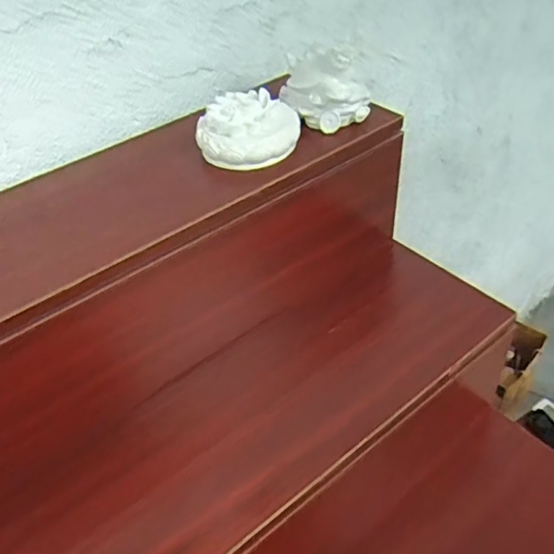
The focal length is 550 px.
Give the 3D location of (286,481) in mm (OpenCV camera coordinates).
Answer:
(9, 196, 529)

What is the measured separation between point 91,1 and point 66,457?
1.666 ft

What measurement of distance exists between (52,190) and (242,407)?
12.63 inches

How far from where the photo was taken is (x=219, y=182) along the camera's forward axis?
594 mm

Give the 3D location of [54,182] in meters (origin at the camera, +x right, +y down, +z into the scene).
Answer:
(-0.258, -0.109, 0.638)

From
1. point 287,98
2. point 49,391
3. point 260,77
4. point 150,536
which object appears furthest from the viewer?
point 260,77

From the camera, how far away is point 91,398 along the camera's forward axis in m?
0.601

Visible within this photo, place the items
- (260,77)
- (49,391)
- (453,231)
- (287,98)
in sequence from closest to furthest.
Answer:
(49,391) → (287,98) → (260,77) → (453,231)

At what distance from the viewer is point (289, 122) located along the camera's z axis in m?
0.610

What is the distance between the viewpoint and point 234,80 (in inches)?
30.06

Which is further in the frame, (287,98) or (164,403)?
(287,98)

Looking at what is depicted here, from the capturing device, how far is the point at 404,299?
66.2 cm

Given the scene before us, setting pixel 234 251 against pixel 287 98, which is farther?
pixel 287 98

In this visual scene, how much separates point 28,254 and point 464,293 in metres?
0.481

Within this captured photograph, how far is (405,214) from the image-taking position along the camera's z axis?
4.078 feet

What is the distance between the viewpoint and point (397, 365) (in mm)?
605

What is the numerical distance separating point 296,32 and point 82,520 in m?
0.700

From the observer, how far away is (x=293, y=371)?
0.618 m

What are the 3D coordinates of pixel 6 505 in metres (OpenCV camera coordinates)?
(-0.284, 0.240, 0.578)

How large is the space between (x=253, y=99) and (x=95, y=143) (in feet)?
0.710

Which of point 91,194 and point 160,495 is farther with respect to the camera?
point 91,194

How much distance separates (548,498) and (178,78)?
2.279ft

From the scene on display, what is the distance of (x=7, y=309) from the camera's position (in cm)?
47.5
